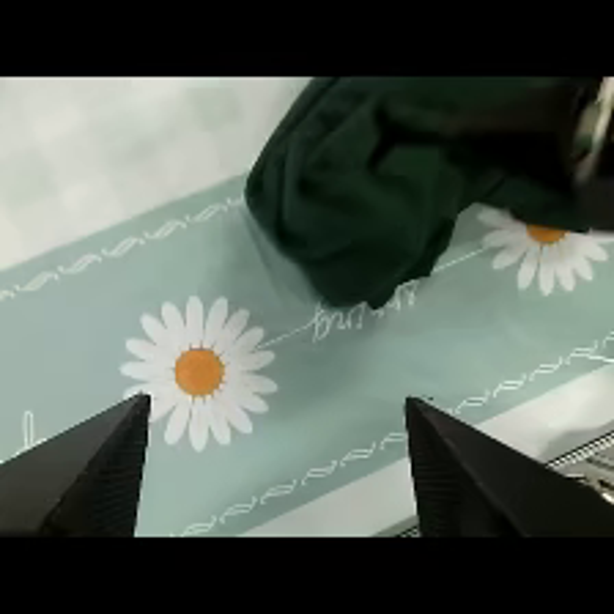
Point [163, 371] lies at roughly 50.9 centimeters from the camera.
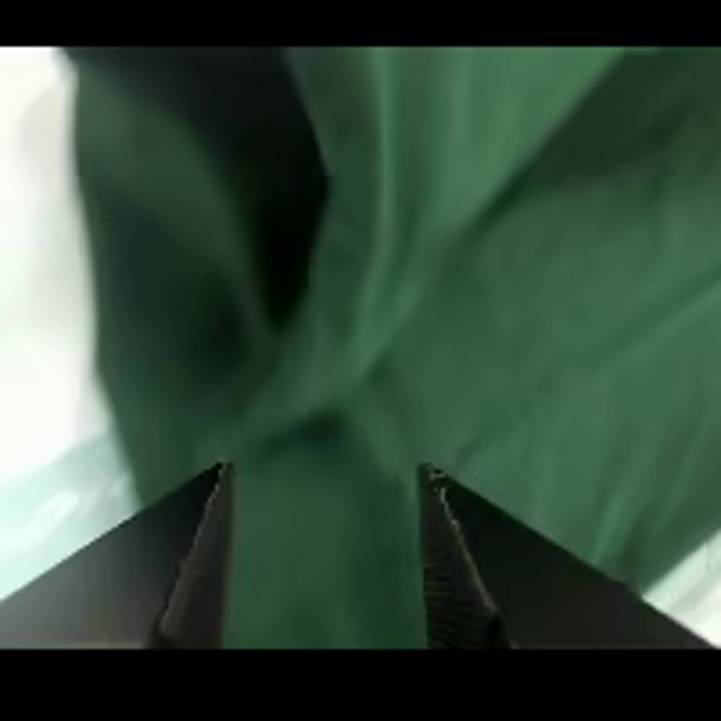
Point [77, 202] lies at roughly 26.6 centimeters from the camera.
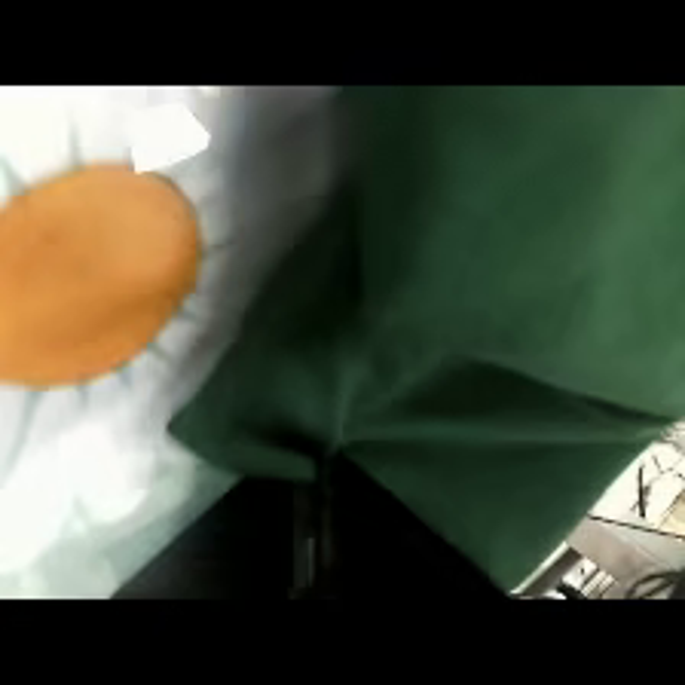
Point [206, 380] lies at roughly 14.9 centimeters from the camera.
